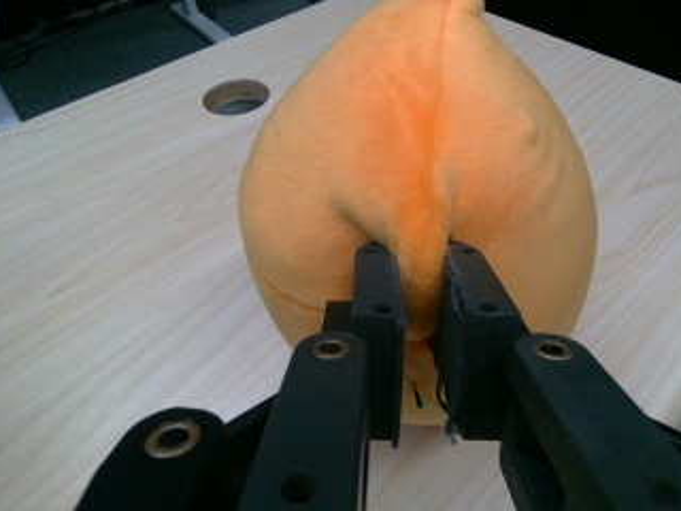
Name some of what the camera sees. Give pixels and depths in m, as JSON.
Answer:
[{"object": "orange plush toy", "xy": [424, 160], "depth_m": 0.101}]

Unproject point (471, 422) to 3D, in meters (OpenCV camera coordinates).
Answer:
(0.023, 0.029, 0.079)

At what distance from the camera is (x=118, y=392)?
0.21 metres

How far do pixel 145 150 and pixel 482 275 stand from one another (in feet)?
0.96

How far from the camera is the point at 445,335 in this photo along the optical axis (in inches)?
3.43

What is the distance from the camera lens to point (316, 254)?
0.364 ft

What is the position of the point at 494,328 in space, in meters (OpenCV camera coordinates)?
(0.025, 0.012, 0.074)

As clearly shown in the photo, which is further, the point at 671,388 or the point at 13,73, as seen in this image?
the point at 13,73

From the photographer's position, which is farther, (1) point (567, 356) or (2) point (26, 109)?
(2) point (26, 109)

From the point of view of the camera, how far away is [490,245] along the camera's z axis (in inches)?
4.27

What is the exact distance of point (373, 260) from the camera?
3.75 inches

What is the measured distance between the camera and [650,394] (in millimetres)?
187

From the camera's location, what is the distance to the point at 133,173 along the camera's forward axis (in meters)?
0.30

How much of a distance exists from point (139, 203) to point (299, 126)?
20.4cm

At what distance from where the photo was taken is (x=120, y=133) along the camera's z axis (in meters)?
0.34

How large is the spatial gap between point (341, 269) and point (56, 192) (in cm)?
25.9

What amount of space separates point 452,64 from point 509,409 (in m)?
0.08
